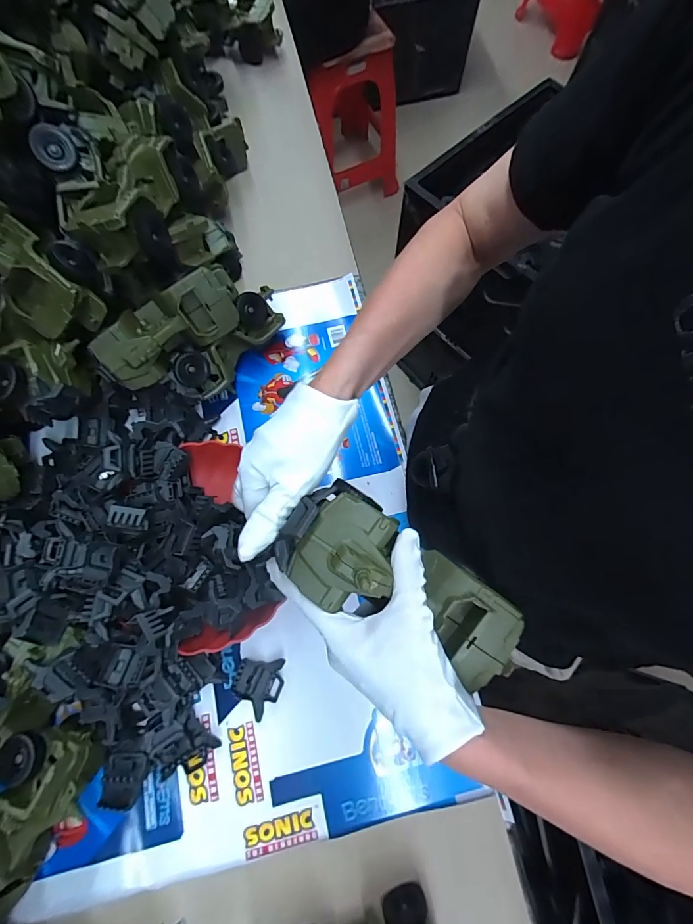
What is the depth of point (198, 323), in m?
0.469
